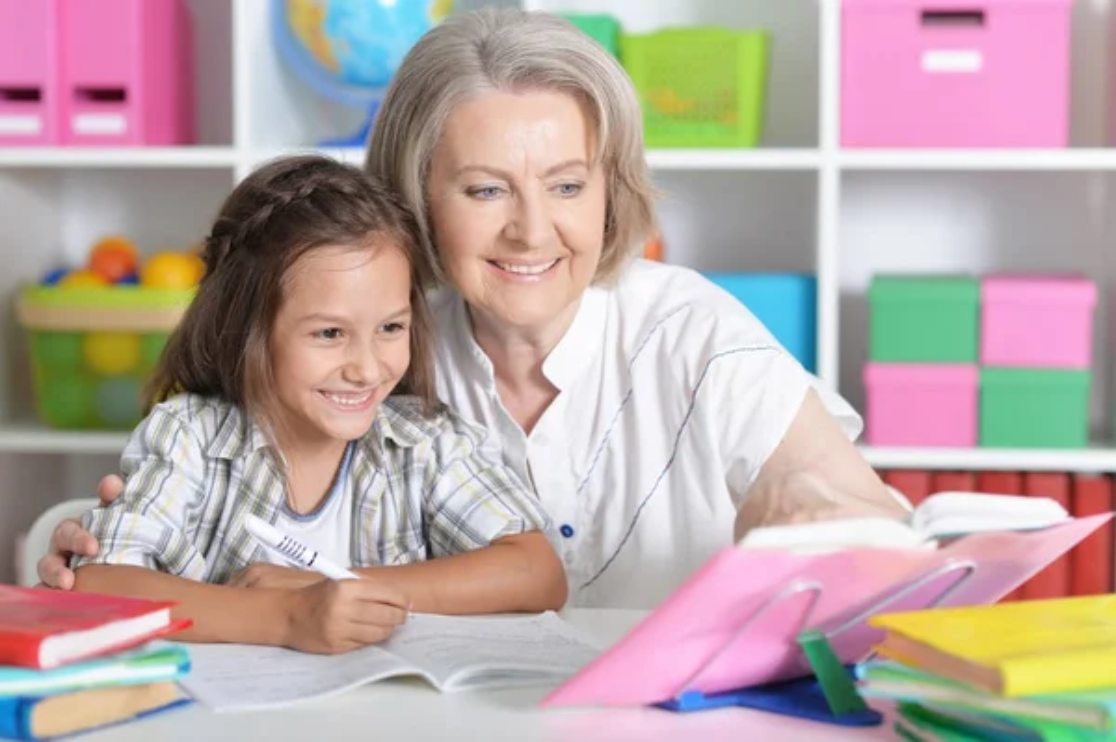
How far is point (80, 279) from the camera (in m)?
2.801
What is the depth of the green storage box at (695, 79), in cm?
268.8
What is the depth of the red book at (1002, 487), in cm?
268.0
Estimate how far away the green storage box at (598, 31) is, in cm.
268.6
